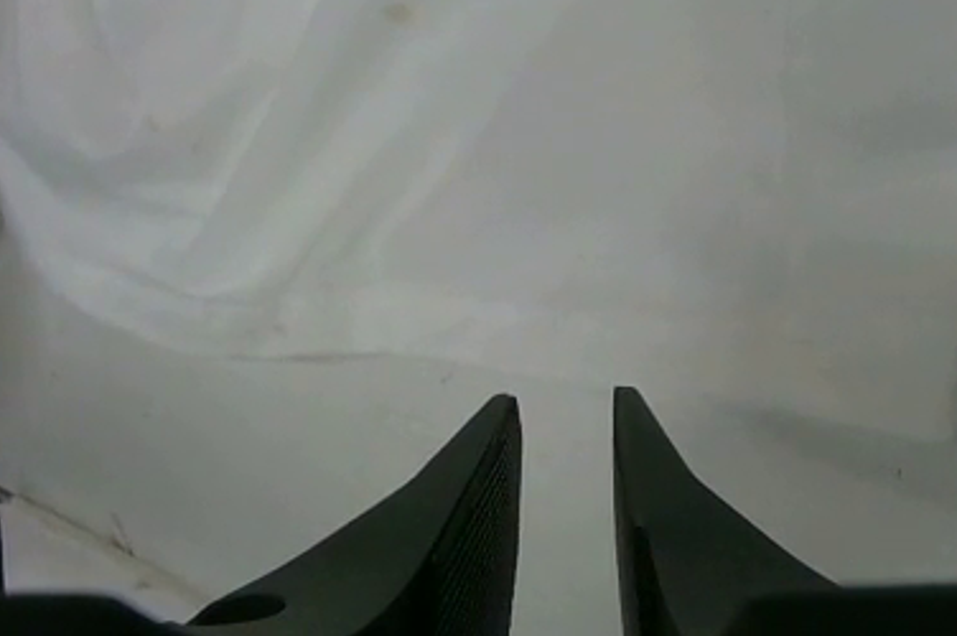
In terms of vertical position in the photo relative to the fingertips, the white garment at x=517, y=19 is further up.
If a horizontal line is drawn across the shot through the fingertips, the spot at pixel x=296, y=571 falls below it.
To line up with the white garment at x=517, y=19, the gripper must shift left.
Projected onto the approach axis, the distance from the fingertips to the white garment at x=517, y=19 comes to 0.108 m.
